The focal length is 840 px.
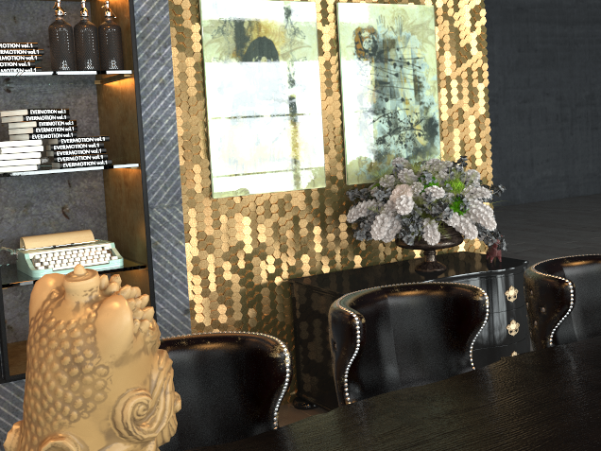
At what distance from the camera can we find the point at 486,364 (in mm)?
4728

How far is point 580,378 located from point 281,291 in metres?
2.84

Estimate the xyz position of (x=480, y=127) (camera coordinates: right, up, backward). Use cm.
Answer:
(119, 65, -547)

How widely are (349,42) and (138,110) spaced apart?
1.48m

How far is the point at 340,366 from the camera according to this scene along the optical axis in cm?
231

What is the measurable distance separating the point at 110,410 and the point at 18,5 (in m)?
3.81

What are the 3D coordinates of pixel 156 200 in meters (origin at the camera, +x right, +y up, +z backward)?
(-0.71, 0.12, -4.16)

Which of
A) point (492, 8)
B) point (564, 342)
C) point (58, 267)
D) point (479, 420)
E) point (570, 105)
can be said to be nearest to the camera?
point (479, 420)

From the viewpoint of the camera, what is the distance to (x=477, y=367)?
4.71 m

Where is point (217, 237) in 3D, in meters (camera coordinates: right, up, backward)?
(-0.45, -0.07, -4.62)

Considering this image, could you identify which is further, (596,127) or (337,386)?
(596,127)

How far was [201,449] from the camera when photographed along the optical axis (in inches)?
71.5

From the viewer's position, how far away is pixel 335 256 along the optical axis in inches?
197

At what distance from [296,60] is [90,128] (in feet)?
3.93

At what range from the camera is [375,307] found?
2.47 m

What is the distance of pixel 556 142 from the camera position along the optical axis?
1513 cm

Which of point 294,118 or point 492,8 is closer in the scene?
point 294,118

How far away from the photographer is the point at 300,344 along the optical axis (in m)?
4.78

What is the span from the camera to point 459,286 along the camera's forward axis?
2.50 metres

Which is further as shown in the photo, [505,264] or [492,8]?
[492,8]

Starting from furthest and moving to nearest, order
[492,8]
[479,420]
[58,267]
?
[492,8] → [58,267] → [479,420]

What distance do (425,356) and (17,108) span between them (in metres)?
2.80

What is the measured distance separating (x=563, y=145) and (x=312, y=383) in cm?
1179
